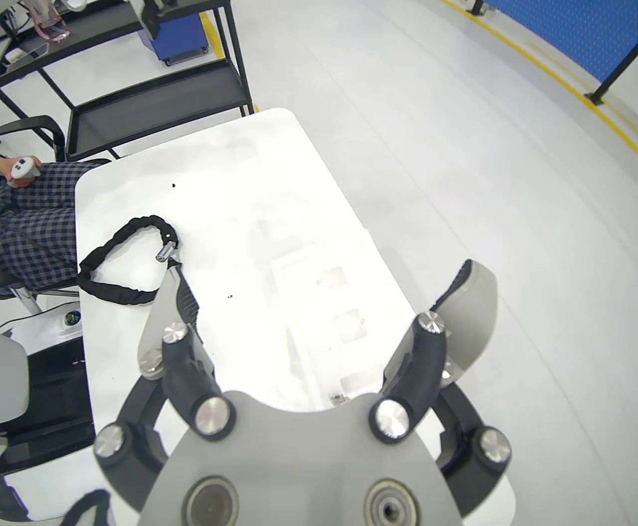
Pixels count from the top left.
The spot at (x=85, y=350) sits 42.7cm from the camera.
The range from the camera to the spot at (x=294, y=141) is 61.2cm.
The z-distance from the camera to the spot at (x=498, y=381) is 90.5cm.
A straight line from the spot at (x=165, y=132) to the spot at (x=89, y=207) would be 110.3cm long.
The spot at (x=165, y=132) lies at roughly 138.5cm from the camera.
Looking through the camera, the spot at (x=89, y=207) is about 54.3cm away.
The estimated distance from the spot at (x=85, y=350) to the spot at (x=70, y=325) is 38.8cm.
The distance from the camera to the spot at (x=427, y=225) minus the distance to the spot at (x=70, y=325) comes out to 51.3cm.
